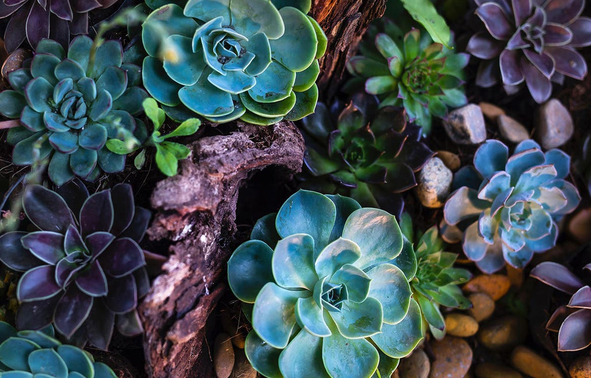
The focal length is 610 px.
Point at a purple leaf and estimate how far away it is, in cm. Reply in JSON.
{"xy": [557, 277], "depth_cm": 34.9}
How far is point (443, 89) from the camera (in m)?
0.379
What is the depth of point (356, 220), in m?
0.299
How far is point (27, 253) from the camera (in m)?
0.274
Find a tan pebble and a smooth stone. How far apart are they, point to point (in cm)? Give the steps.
Tan pebble: pixel (489, 285), depth ~ 38.1 cm
Smooth stone: pixel (434, 183), depth ~ 35.8 cm
Difference across the image ~ 7.5 cm
Depth difference = 38.1 - 35.8 = 2.3 cm
Total distance = sqrt(difference across the image**2 + depth difference**2) = sqrt(7.5**2 + 2.3**2) = 7.8 cm
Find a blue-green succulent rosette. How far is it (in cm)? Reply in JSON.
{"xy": [509, 204], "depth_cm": 34.6}
